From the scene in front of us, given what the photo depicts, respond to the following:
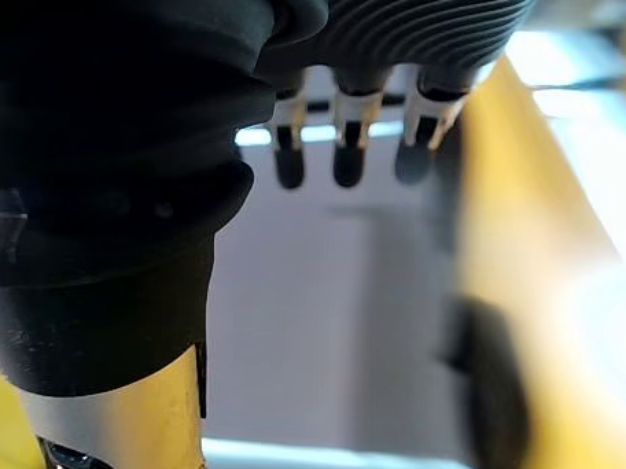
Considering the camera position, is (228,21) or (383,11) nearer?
(228,21)

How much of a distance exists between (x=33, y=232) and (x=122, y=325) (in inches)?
0.76

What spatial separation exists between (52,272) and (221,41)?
0.122 feet

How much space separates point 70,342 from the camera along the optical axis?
0.06 meters

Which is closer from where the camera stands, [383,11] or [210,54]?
[210,54]

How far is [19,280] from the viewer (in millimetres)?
52

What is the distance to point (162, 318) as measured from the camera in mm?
67

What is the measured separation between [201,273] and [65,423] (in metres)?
0.03

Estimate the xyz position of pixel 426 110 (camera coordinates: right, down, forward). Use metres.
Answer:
(0.038, -0.041, 0.140)

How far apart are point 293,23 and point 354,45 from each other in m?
0.03

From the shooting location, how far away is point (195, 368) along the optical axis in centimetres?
7.9

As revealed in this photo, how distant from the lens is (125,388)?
69mm

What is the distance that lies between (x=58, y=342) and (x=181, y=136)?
36 mm

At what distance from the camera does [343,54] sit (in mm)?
88

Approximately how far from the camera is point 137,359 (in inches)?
2.67

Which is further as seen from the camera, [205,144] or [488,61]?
[488,61]

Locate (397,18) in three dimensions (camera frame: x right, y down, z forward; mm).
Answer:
(16, -40, 78)

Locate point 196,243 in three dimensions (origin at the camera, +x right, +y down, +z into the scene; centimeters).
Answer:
(-1.8, 0.1, 6.3)

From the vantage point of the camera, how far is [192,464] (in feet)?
0.29

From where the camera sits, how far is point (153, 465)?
8.0cm

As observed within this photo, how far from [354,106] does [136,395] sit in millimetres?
110
